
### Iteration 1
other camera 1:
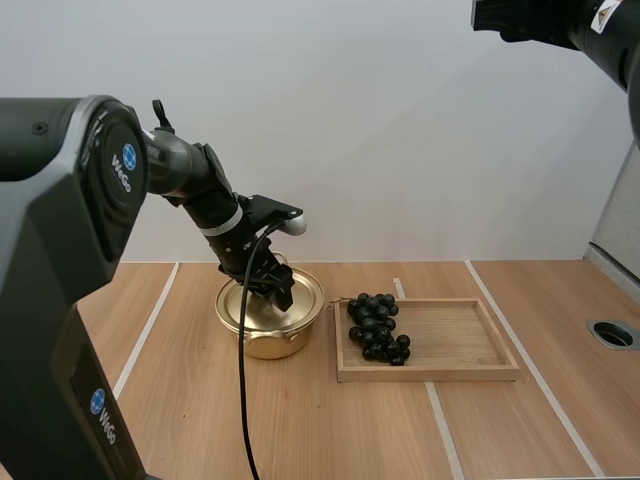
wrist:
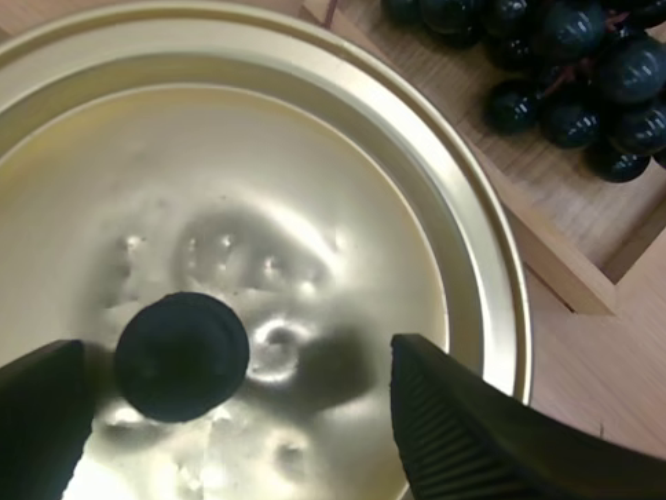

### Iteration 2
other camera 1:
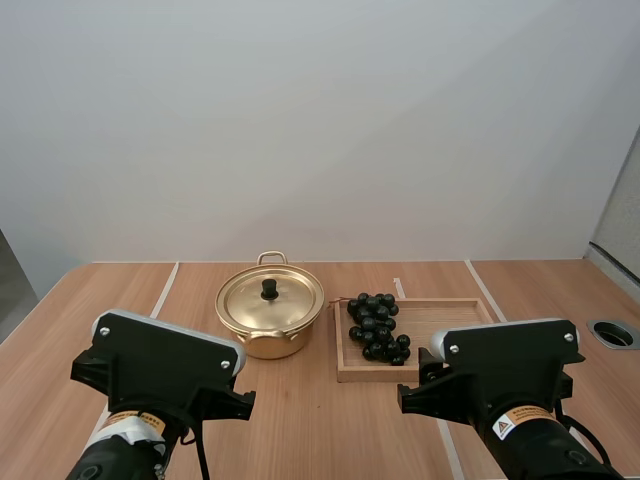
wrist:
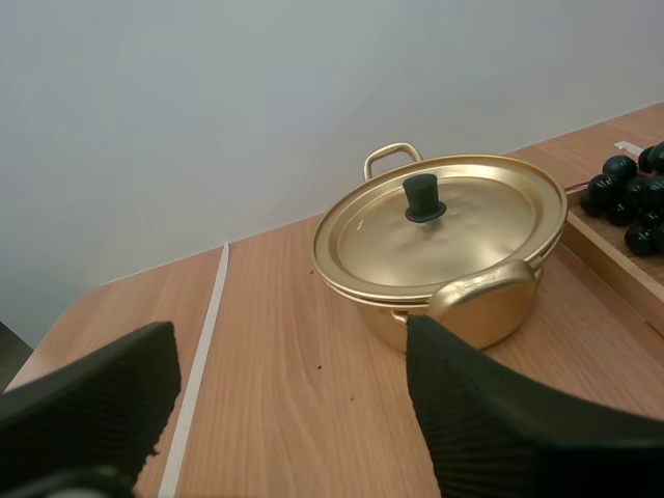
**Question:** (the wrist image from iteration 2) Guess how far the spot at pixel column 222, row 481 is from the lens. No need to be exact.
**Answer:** 244 mm

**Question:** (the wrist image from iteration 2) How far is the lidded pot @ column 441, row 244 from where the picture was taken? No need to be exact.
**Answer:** 248 mm

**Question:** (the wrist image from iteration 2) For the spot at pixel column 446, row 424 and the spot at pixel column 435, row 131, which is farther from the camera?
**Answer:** the spot at pixel column 435, row 131

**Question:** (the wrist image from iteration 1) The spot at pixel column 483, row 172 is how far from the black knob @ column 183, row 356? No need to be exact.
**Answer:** 87 mm

